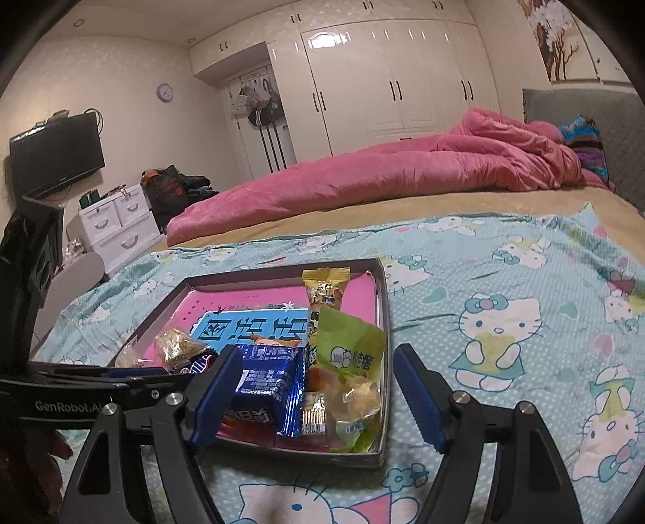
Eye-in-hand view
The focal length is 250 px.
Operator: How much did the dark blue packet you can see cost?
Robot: I can't tell its price from this photo.
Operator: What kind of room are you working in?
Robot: I'm in a bedroom, with a bed in front of me and white wardrobes behind it.
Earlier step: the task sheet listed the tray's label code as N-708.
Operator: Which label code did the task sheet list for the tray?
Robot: The task sheet listed the code N-708.
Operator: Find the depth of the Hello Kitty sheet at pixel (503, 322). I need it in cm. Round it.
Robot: Approximately 19 cm
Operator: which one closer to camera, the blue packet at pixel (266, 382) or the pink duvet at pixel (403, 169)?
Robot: The blue packet
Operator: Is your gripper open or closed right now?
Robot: My gripper is open, with its two jaws spread apart.
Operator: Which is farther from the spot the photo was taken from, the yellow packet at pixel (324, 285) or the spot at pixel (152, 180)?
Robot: The spot at pixel (152, 180)
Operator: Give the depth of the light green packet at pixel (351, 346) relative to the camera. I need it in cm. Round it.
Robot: Approximately 15 cm
